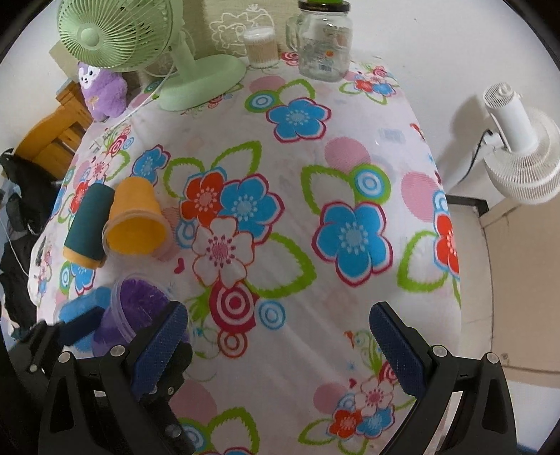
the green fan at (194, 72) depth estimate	11.8 in
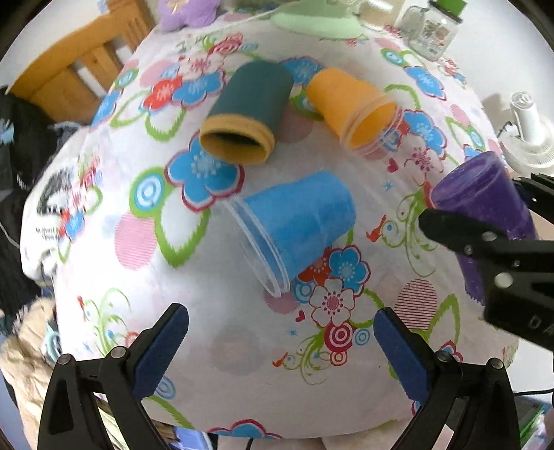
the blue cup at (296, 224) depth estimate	5.2 in
